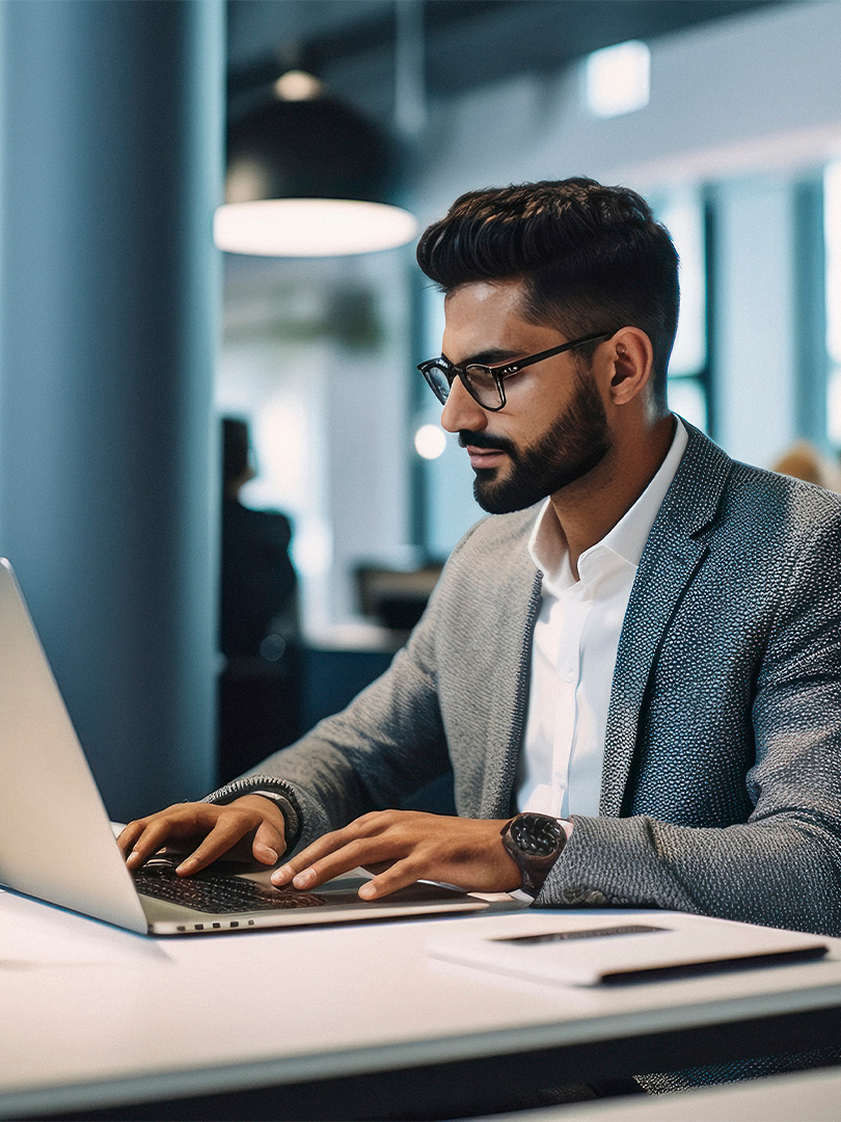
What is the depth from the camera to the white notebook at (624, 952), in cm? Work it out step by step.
Edges: (426, 945), (824, 952)
Physical span across the line of sight ≈ 26.0 cm
Apparent span = √((824 - 426)² + (952 - 945)²) = 398 px
Focal length ≈ 1640 px
Depth = focal length × physical span / apparent span = 1640 × 26.0 / 398 = 107.1 cm
